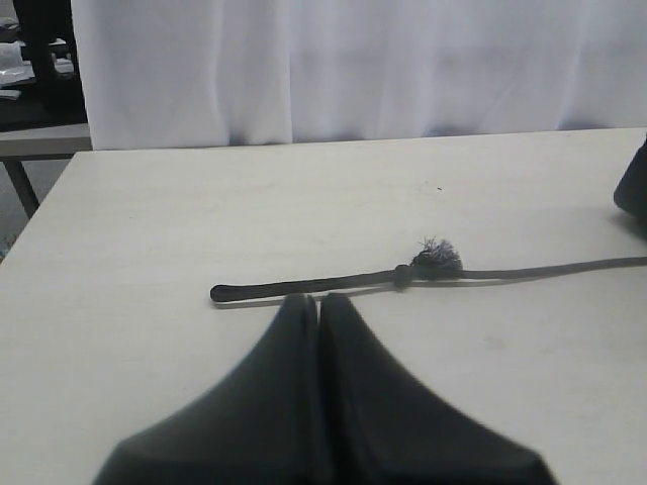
The depth of point (x=237, y=286) is 438 mm.
The depth of point (x=32, y=358) is 373 mm.
The photo places point (x=409, y=394) at a depth of 75 mm.
Looking through the camera, point (x=484, y=157) is about 668 mm away.
The distance separating point (x=32, y=358) and point (x=237, y=286) is roughly 160 mm.
The real-world distance between point (x=484, y=157) and point (x=122, y=146) is approximately 490 mm.
Taking depth into account, point (x=409, y=394) and point (x=332, y=135) are 655 mm apart.
Point (x=605, y=332) is at a depth of 391 mm.
